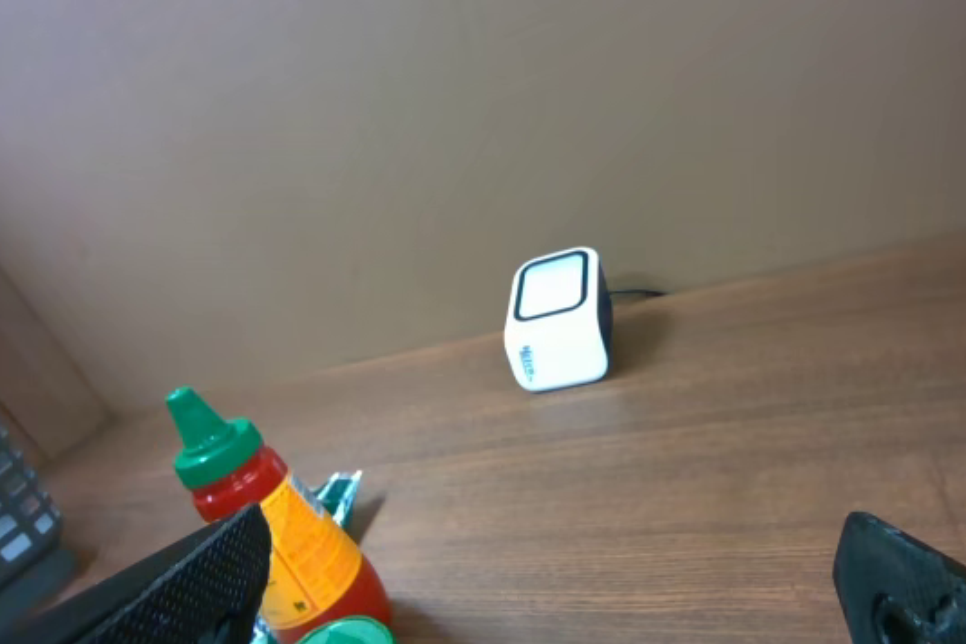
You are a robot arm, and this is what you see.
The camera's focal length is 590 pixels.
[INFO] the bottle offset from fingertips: 122 mm to the left; 185 mm down; 150 mm forward
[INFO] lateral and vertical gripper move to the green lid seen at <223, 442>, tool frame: 162 mm to the left; 100 mm down
